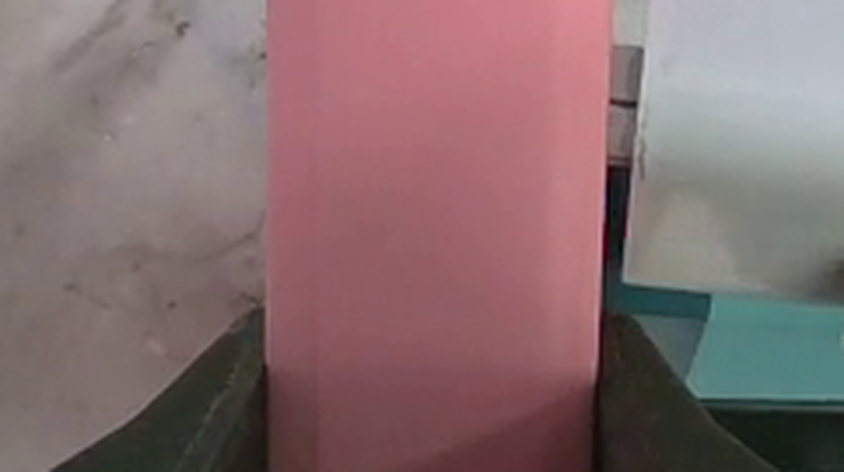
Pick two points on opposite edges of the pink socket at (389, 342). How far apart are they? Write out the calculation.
Actual span ~ 2.9 cm
Edge pixels: (269, 338), (598, 349)
Span in pixels = sqrt((598 - 269)**2 + (349 - 338)**2) = 329 px
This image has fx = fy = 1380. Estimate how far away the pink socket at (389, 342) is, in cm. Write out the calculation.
Depth = focal length * actual span / span in pixels = 1380 * 2.9 / 329 = 12.2 cm
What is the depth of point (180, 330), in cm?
22.7
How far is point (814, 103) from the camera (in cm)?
11.7
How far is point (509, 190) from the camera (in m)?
0.119
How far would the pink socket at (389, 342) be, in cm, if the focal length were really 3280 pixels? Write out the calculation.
Depth = focal length * actual span / span in pixels = 3280 * 2.9 / 329 = 28.9 cm
